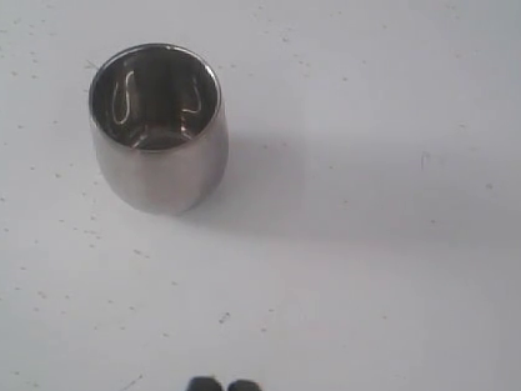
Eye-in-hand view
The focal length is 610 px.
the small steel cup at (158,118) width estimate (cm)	6.6
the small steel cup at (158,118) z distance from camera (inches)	14.2
